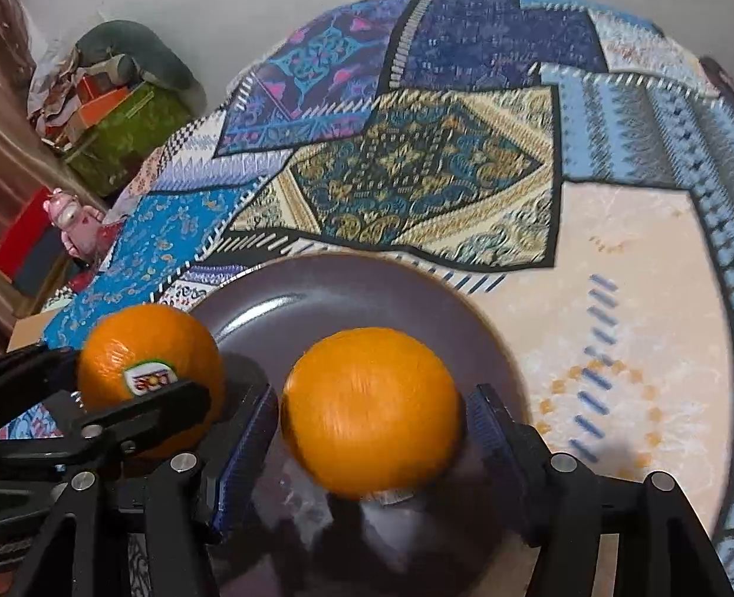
Give the depth of the single dark plate seen at (x=285, y=301) relative to the camera. 7.6 in.
Estimate the distance between the camera and the spot at (x=289, y=477). 5.7 in.
From where the camera sits, does the spot at (x=393, y=566) lie nearer than the spot at (x=148, y=251)? Reply YES or NO. YES.
